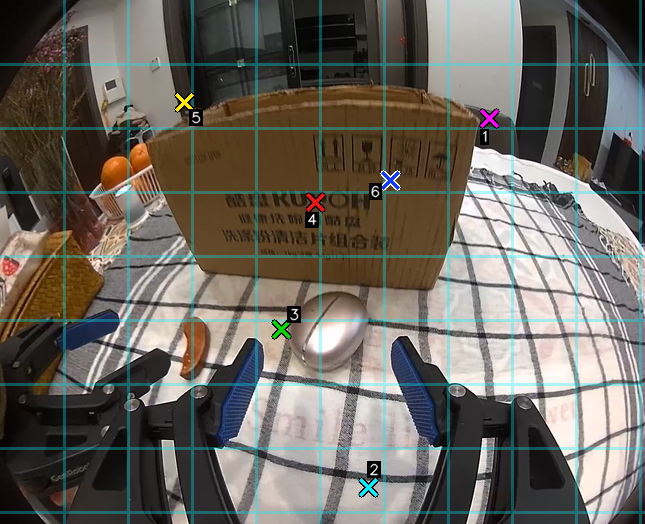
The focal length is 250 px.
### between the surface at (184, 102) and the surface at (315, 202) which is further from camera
The surface at (184, 102)

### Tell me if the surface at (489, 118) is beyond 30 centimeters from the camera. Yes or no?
Yes

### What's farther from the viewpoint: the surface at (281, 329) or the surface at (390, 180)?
The surface at (281, 329)

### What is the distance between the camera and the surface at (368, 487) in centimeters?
About 10.9 centimeters

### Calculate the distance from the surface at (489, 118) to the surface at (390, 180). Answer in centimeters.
About 70.2 centimeters

